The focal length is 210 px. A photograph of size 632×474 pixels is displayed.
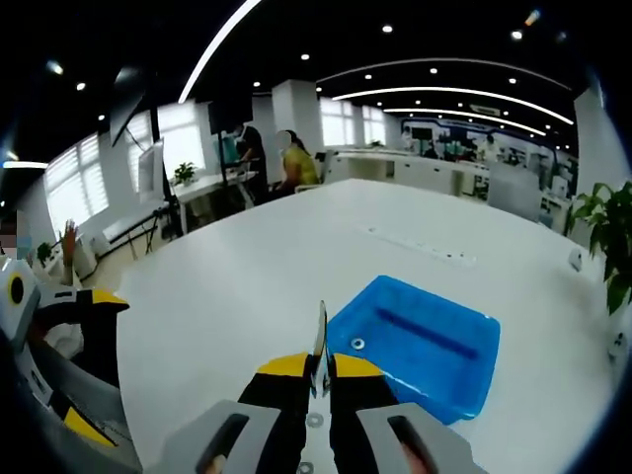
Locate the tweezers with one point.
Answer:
[321,342]

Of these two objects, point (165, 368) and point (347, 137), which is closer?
point (165, 368)

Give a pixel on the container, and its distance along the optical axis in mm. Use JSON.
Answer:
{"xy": [424, 346], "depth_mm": 206}

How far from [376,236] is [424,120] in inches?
221.32

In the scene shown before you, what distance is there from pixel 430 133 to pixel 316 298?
534.3cm

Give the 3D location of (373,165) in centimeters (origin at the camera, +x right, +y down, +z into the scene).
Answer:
(94.7, -149.3, 328.7)

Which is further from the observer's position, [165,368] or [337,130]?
[337,130]

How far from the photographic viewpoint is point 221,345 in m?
0.234

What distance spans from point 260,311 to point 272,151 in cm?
470.3

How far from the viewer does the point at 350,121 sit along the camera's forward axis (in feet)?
16.221

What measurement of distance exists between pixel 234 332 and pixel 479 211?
831 mm

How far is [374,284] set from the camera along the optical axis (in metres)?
0.243

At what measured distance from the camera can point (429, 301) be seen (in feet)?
0.704

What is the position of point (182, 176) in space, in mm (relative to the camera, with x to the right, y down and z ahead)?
(-1956, -1088, 2384)

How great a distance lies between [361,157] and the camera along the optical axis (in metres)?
2.969

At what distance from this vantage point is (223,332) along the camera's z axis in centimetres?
25.4

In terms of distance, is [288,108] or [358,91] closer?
[288,108]

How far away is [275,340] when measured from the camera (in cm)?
24.3

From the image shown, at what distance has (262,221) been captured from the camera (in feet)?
2.038
